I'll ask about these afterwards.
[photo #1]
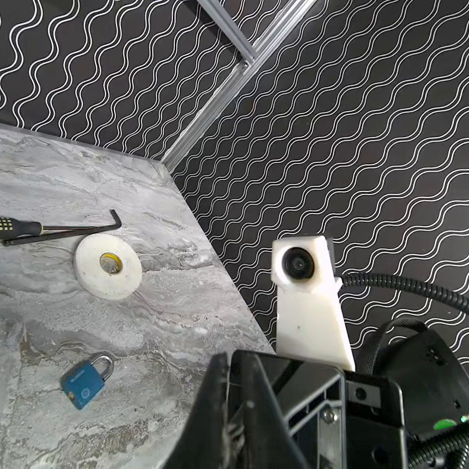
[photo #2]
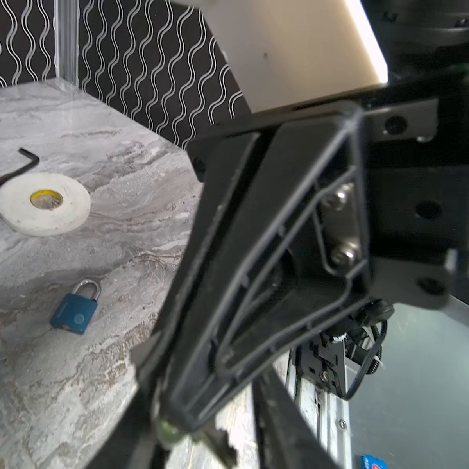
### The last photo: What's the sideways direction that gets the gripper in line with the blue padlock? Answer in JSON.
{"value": "left"}

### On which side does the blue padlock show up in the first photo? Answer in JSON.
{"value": "left"}

